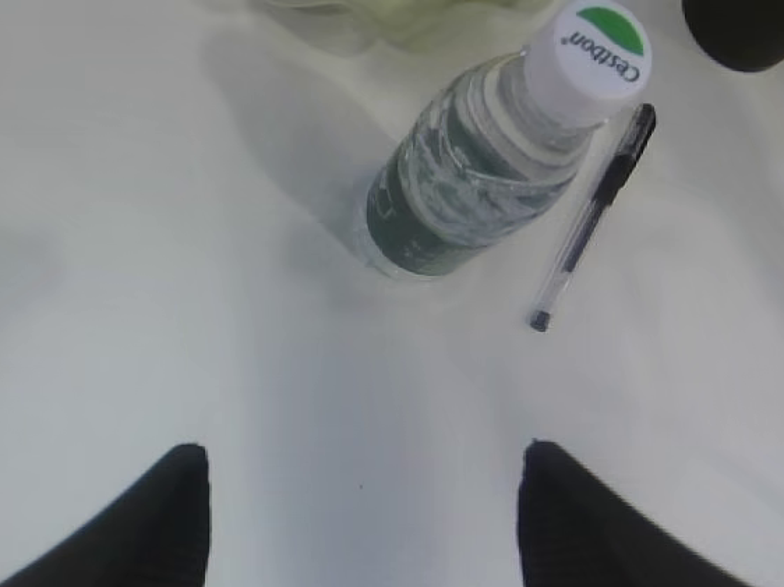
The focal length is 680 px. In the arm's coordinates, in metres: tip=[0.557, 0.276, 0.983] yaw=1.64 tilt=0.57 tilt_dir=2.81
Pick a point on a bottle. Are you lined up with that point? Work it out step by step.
Bottle: at (465, 194)
Going straight down, the gripper lands at: (250, 445)
Error right in the picture ≈ 0.064 m
Error up in the picture ≈ 0.093 m
Picture right, in the arm's axes = (cos(yaw), sin(yaw)) = (cos(1.64), sin(1.64)) = (-0.069, 0.998)
Picture up, in the arm's axes = (-sin(yaw), cos(yaw)) = (-0.998, -0.069)
Move = error right × picture right + error up × picture up = 0.064 × (-0.069, 0.998) + 0.093 × (-0.998, -0.069) = (-0.097, 0.057) m
New position = tip + move = (0.557, 0.276) + (-0.097, 0.057) = (0.460, 0.333) m
Distance to move = √((-0.097)² + 0.057²) = 0.113 m
Lined up (within 0.02 m)? 0.113 ≥ 0.02, so no
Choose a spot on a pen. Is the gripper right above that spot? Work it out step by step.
Pen: at (590, 216)
Going straight down, the gripper lands at: (250, 445)
Error right in the picture ≈ 0.185 m
Error up in the picture ≈ 0.125 m
Picture right, in the arm's axes = (cos(yaw), sin(yaw)) = (cos(1.64), sin(1.64)) = (-0.069, 0.998)
Picture up, in the arm's axes = (-sin(yaw), cos(yaw)) = (-0.998, -0.069)
Move = error right × picture right + error up × picture up = 0.185 × (-0.069, 0.998) + 0.125 × (-0.998, -0.069) = (-0.138, 0.176) m
New position = tip + move = (0.557, 0.276) + (-0.138, 0.176) = (0.419, 0.452) m
Distance to move = √((-0.138)² + 0.176²) = 0.224 m
Lined up (within 0.02 m)? 0.224 ≥ 0.02, so no
